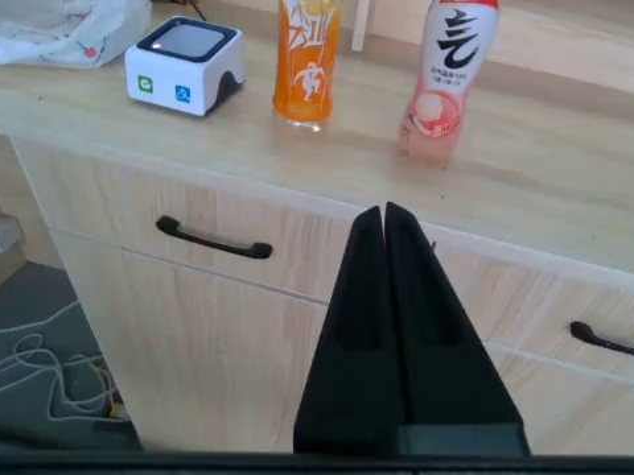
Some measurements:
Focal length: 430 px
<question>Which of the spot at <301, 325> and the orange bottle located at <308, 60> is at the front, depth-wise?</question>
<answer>the orange bottle located at <308, 60></answer>
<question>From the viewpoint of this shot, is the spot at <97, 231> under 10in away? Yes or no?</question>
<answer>no</answer>
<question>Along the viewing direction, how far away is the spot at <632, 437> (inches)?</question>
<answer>21.7in</answer>
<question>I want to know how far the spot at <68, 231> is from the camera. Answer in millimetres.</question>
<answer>508mm</answer>
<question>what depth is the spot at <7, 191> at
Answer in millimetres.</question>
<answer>1361mm</answer>
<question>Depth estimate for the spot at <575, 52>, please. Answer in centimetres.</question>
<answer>69.1cm</answer>
